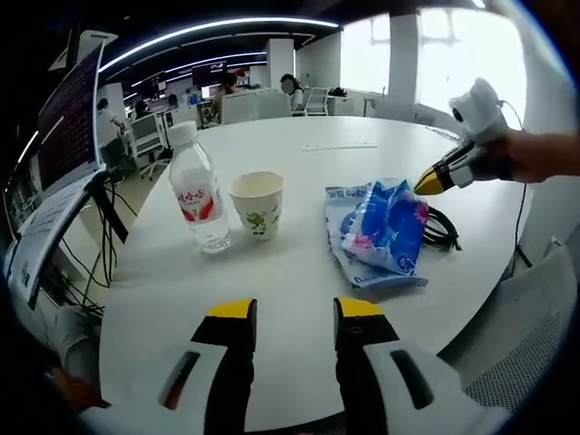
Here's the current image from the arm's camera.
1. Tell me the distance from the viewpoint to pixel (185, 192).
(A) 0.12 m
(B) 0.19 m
(B)
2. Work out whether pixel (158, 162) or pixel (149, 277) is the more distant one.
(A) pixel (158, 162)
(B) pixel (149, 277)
(A)
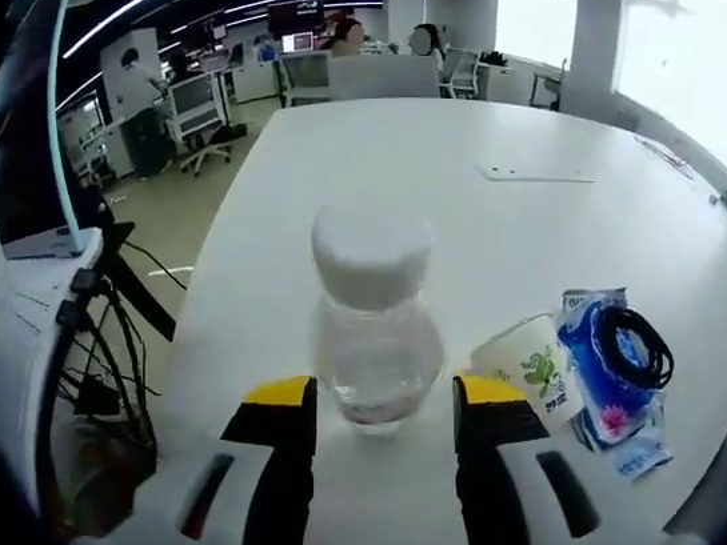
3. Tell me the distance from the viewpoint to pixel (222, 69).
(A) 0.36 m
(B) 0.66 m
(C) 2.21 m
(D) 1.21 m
(C)
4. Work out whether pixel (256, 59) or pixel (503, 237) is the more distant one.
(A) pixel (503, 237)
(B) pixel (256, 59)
(B)
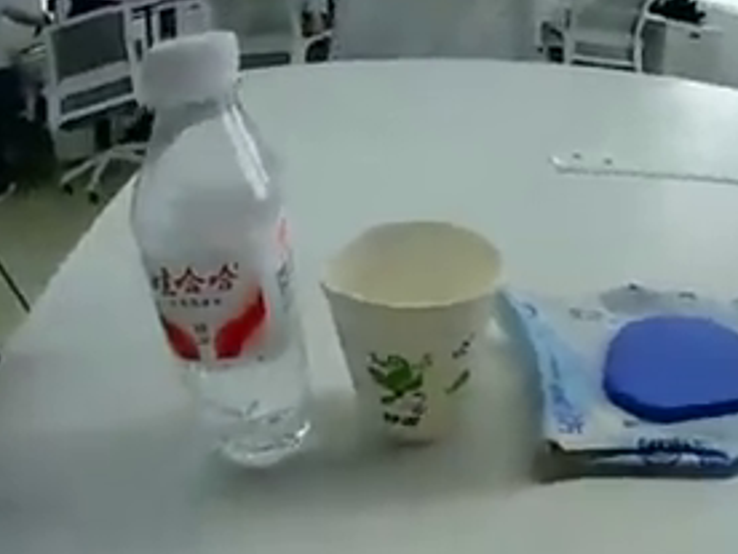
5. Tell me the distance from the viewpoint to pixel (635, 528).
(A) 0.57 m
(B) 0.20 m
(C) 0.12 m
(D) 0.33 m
(B)
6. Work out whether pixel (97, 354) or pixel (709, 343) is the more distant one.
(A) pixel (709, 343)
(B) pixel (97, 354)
(B)
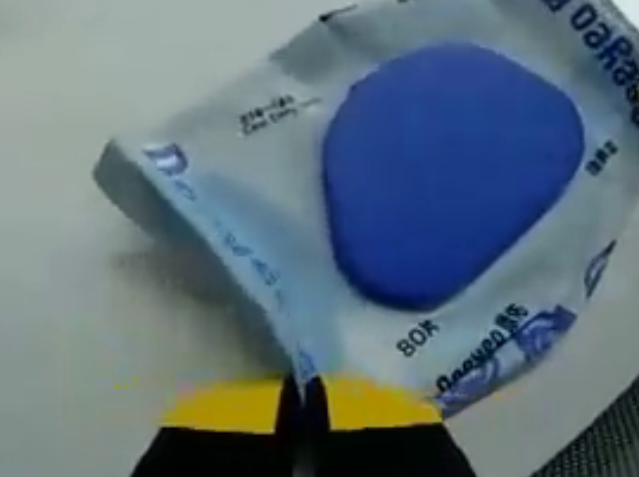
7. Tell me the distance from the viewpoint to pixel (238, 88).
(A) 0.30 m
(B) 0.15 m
(B)
